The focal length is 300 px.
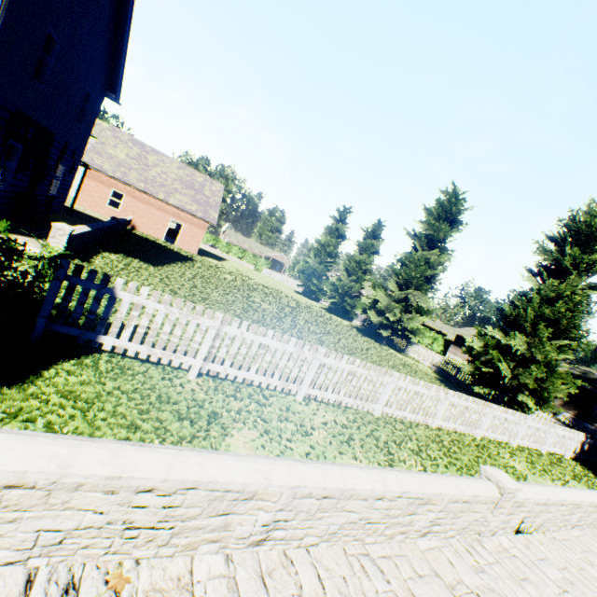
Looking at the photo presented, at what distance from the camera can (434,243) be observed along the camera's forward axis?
23344 millimetres

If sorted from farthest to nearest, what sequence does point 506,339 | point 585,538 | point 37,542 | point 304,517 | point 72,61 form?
point 506,339 → point 72,61 → point 585,538 → point 304,517 → point 37,542

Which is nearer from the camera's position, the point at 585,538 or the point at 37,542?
the point at 37,542

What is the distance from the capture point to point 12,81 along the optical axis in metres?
8.17

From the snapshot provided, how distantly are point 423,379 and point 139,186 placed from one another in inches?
1052

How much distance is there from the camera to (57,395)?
3652 millimetres

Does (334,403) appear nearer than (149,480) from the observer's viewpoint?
No

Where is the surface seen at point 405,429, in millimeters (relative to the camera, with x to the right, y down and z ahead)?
(2788, 3422, 7793)

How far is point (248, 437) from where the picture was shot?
15.2 feet

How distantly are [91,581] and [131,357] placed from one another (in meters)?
3.69

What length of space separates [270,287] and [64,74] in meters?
20.6

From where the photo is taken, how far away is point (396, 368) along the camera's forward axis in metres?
16.3

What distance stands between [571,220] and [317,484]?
62.0ft

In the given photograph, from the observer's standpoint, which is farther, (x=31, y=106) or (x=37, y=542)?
(x=31, y=106)

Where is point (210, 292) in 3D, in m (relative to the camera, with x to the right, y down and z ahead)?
(-4.03, -0.28, 13.63)

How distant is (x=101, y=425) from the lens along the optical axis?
11.6ft

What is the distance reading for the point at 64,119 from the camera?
12.2m

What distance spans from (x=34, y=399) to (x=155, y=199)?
1044 inches

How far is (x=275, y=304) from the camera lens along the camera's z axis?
1945 cm

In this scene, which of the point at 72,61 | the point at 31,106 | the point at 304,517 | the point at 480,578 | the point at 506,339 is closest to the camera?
the point at 304,517

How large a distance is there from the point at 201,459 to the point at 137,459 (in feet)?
1.59

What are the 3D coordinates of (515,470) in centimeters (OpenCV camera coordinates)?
(622, 493, 855)

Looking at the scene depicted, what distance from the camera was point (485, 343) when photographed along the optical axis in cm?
1563
